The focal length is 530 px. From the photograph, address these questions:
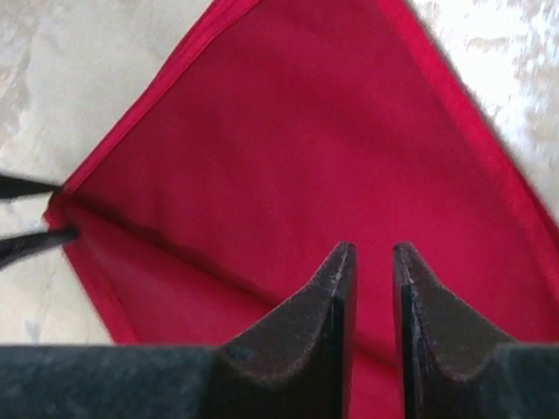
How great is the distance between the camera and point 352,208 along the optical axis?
0.695 ft

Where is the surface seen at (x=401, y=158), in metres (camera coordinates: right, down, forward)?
(0.046, -0.019, 0.195)

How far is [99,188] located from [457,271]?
0.20 meters

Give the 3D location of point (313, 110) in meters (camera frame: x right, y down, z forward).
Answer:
(0.014, -0.040, 0.216)

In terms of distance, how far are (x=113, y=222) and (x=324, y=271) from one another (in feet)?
0.69

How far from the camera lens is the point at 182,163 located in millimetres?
268

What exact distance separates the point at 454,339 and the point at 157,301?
0.755 feet

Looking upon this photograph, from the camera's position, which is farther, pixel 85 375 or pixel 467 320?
pixel 467 320

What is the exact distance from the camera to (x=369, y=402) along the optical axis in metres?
0.22

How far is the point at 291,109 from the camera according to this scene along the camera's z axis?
22.3 cm

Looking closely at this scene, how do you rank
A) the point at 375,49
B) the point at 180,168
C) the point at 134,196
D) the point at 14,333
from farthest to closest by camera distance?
the point at 14,333, the point at 134,196, the point at 180,168, the point at 375,49

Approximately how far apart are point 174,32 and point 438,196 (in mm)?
148

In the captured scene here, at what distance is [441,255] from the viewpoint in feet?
0.63

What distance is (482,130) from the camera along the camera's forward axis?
0.17m

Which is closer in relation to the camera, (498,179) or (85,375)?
(85,375)

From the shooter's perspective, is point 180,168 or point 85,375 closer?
point 85,375

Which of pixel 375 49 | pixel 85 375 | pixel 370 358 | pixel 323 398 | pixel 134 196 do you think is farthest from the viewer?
pixel 134 196

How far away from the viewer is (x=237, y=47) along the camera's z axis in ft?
0.77

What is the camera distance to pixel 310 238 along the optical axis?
22.8 cm

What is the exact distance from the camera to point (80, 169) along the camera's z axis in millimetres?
313

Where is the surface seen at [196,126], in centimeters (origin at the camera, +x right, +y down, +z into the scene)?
(-3.7, -3.8, 25.7)

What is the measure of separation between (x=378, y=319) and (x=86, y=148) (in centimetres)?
19.3
